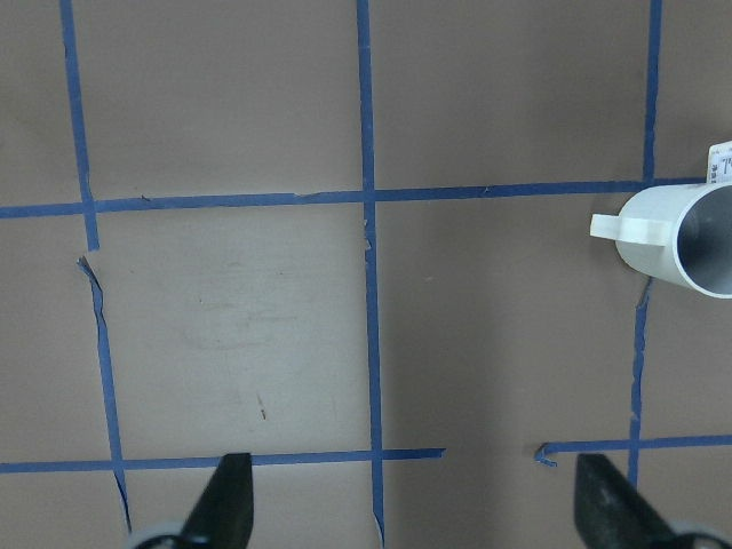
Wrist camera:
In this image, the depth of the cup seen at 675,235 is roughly 36 cm.
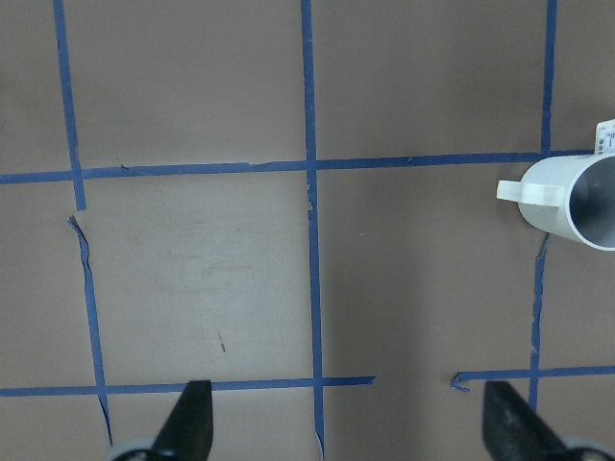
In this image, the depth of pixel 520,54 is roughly 44 cm.
